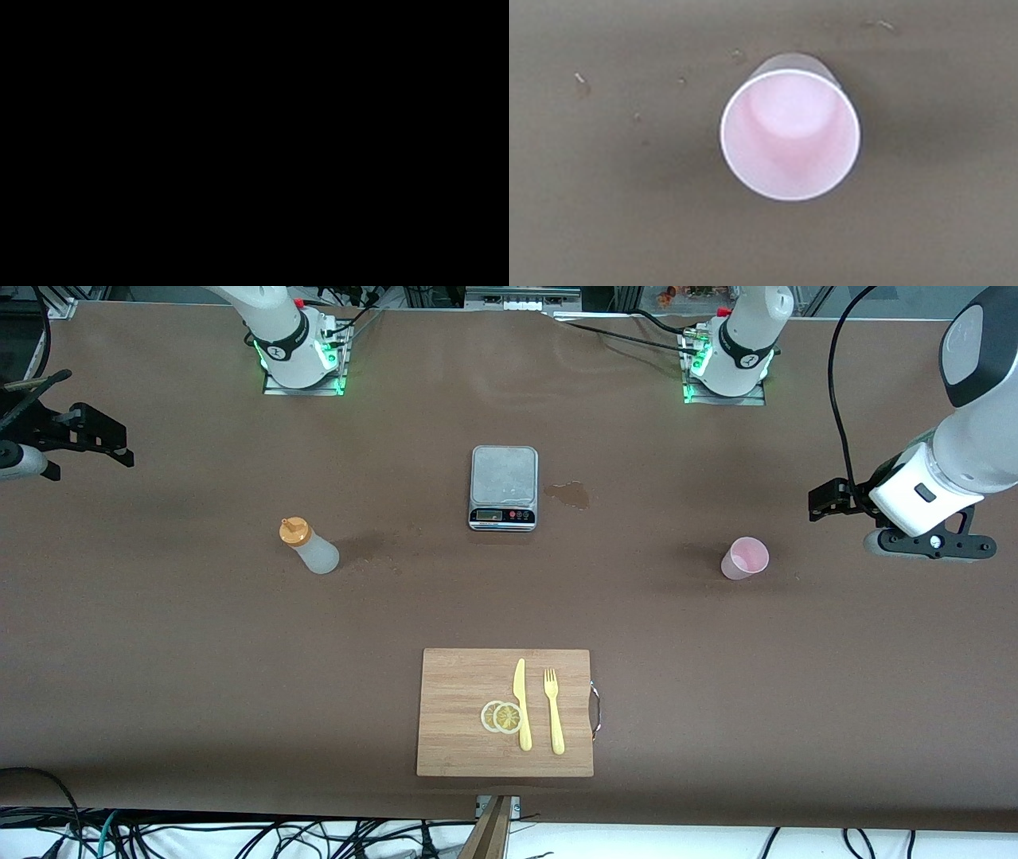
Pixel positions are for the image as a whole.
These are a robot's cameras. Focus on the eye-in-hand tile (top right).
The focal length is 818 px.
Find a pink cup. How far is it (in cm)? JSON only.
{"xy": [791, 135], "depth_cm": 53.3}
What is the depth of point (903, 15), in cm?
52.0
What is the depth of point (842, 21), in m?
0.52
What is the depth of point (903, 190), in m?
0.55
